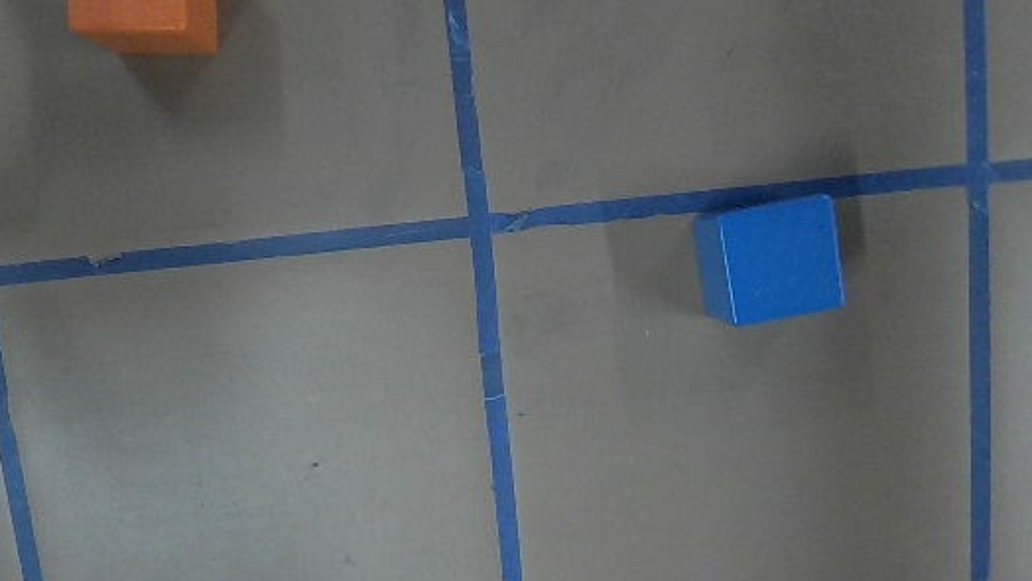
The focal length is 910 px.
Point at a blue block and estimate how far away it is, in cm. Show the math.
Position in the image: (769, 257)
Opposite edges: (760, 204), (779, 317)
Span in pixels = sqrt((779 - 760)**2 + (317 - 204)**2) = 115 px
Actual span ~ 4.9 cm
Depth = focal length * actual span / span in pixels = 910 * 4.9 / 115 = 38.8 cm
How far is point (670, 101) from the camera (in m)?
0.43
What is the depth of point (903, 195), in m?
0.43
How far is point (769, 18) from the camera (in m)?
0.42
